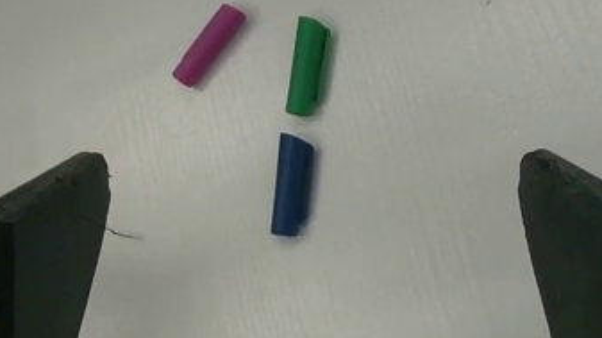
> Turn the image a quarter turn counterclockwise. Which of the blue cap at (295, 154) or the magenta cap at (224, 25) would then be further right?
the blue cap
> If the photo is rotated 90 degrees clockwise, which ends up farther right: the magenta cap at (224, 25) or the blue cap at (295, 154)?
the magenta cap
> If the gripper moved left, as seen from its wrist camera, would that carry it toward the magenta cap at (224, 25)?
yes
